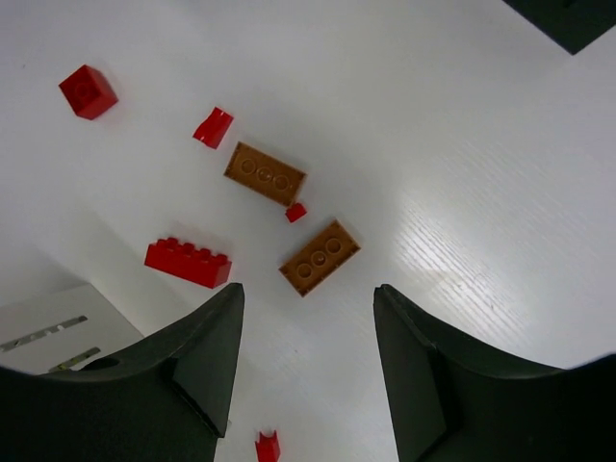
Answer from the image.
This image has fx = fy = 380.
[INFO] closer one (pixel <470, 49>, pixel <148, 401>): Pixel <148, 401>.
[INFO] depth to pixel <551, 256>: 29.5 cm.
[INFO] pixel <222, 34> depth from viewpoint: 31.9 cm.
